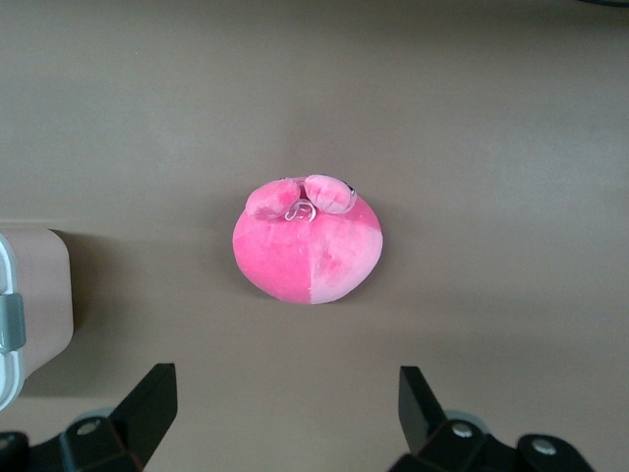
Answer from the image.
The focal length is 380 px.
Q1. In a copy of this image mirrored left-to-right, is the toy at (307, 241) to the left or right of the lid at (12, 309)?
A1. Left

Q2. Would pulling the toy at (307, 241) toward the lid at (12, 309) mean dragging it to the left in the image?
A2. Yes

